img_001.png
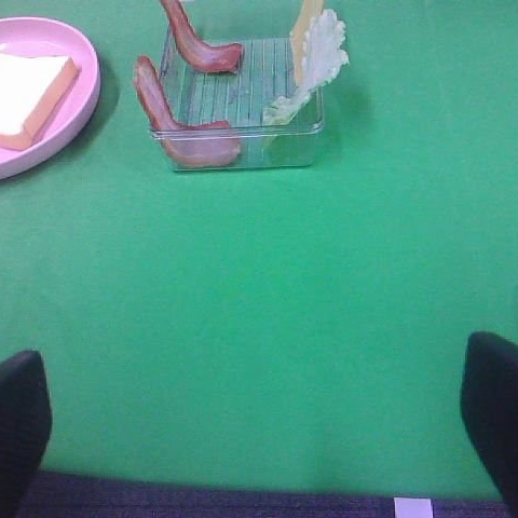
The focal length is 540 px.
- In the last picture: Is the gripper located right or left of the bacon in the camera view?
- Right
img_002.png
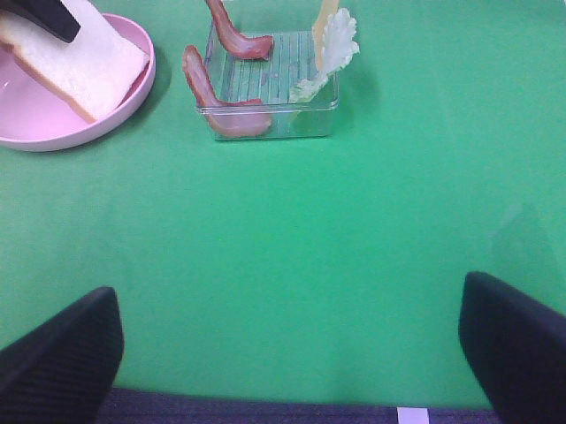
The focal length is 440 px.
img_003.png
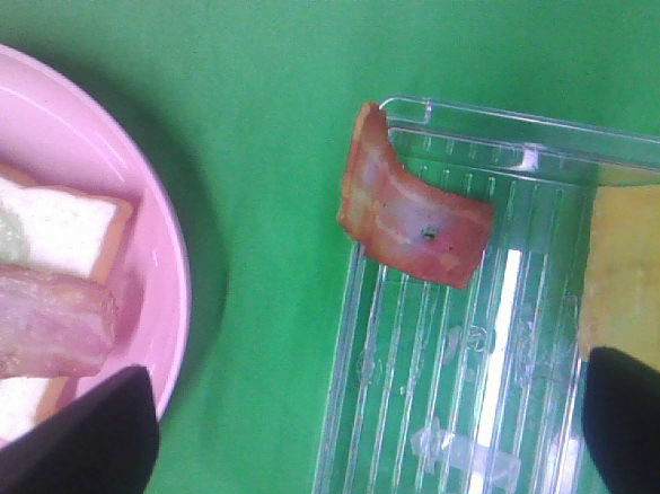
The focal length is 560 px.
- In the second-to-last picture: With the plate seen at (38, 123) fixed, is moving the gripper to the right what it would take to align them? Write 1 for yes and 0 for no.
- 0
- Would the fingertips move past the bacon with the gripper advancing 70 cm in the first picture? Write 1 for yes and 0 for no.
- 1
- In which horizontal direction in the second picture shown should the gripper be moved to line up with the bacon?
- Left
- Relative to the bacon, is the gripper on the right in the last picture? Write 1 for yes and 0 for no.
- 1
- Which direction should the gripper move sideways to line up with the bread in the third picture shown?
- Left
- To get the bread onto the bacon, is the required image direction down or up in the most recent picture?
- Down
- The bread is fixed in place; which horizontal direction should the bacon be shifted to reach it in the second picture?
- Left
